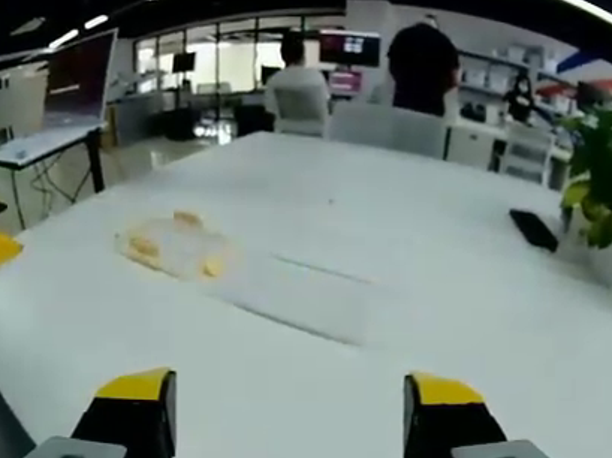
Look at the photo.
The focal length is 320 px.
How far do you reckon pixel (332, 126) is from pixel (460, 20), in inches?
201.6
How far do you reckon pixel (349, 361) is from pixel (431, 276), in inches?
7.6
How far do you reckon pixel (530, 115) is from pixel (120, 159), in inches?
215.9
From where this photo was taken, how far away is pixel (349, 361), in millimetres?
273
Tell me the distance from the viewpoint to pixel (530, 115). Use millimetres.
3313
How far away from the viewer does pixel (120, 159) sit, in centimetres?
356.2
